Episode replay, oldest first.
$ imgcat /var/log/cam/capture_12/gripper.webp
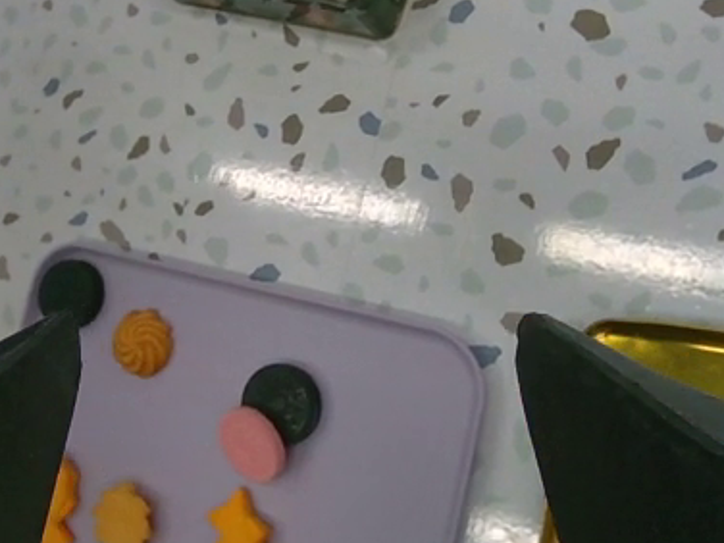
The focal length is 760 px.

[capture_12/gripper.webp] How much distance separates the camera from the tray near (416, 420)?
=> 40.9 cm
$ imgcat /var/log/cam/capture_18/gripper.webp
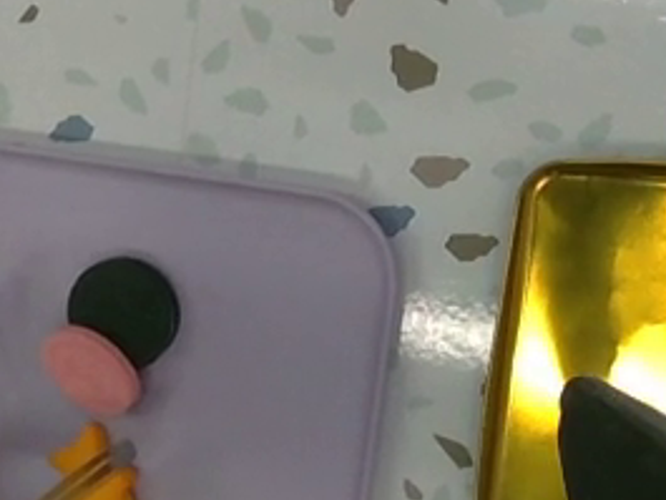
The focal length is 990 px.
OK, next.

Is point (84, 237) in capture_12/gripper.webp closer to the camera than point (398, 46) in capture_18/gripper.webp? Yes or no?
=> no
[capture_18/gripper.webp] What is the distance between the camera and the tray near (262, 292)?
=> 39.2 cm
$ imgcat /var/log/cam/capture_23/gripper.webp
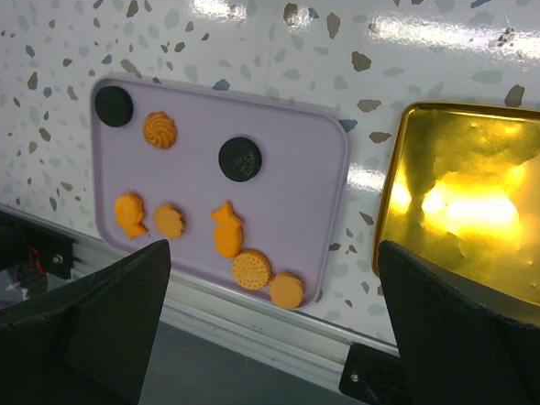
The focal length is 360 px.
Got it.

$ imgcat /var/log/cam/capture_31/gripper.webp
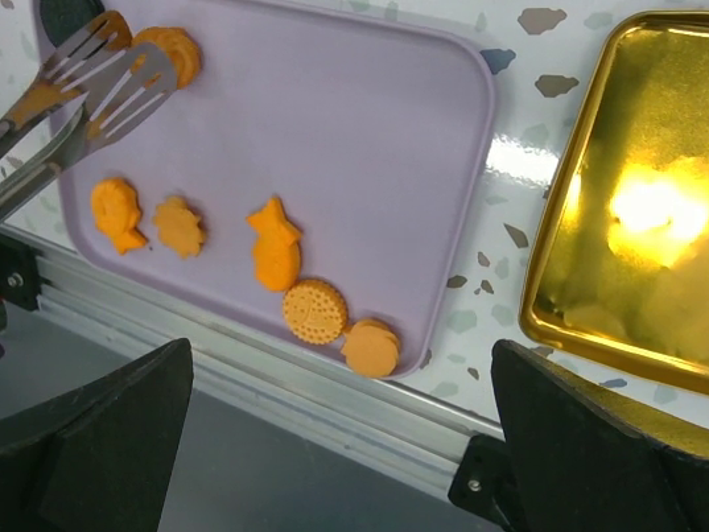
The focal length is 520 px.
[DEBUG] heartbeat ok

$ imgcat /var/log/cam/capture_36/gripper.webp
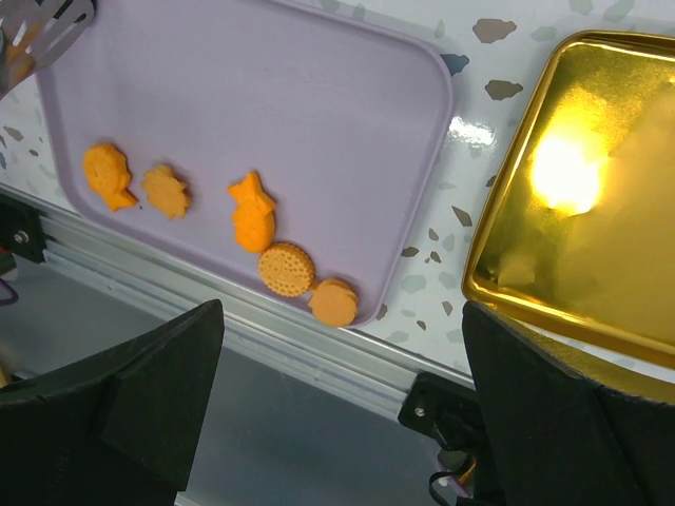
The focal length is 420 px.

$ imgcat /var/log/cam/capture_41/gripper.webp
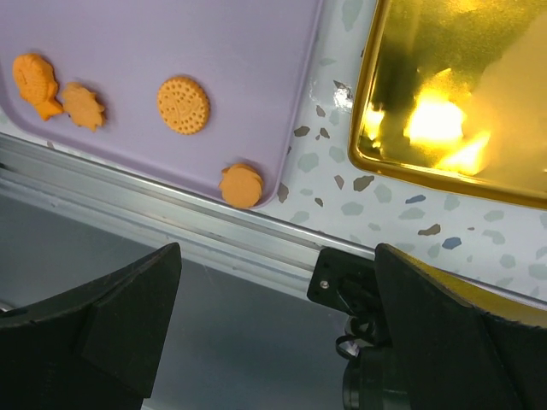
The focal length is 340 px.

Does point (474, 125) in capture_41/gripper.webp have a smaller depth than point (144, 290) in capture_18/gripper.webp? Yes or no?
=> yes
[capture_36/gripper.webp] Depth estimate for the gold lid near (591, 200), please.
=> 24.1 cm
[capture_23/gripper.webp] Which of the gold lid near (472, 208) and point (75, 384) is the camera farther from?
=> the gold lid near (472, 208)
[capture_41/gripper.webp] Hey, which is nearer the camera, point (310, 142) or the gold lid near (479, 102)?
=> the gold lid near (479, 102)
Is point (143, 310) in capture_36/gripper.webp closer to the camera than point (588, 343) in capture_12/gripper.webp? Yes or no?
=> no
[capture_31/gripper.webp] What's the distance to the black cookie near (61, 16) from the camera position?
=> 33.2 cm
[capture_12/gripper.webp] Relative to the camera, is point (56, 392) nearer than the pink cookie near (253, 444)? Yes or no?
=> yes
